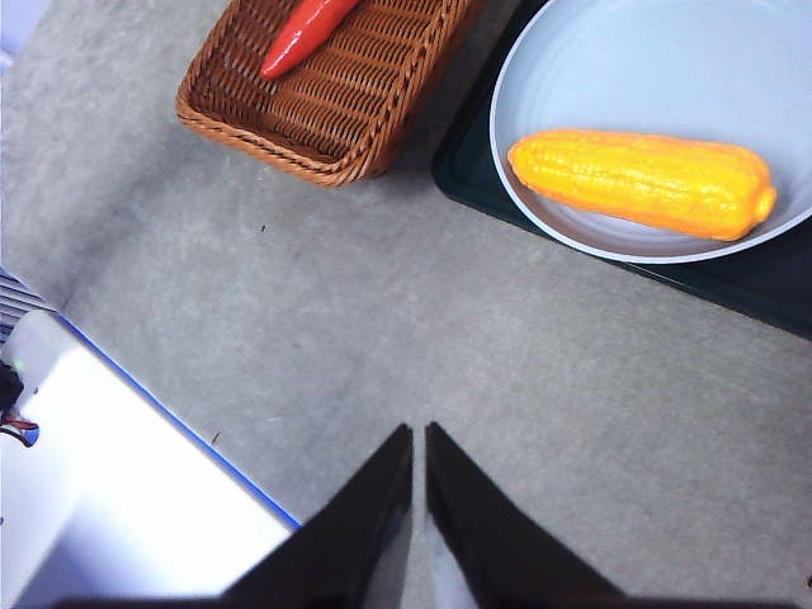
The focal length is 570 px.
Prompt: If a box is put right beside the corn on its left-hand side in the picture, is it horizontally closer to the red pepper located at (314,19) than the corn is?
Response: Yes

Prompt: If both were identical tools, which would look larger to this wrist camera, the corn or the red pepper located at (314,19)?
Response: The corn

Prompt: In a NumPy image array indexed as img[row, col] with row 0 at the top, is the row index of the red pepper located at (314,19) larger than that of the corn?
Response: No

Prompt: After rotating the photo 90 degrees counterclockwise, is the corn higher or lower than the red pepper located at (314,19)?
Response: Higher

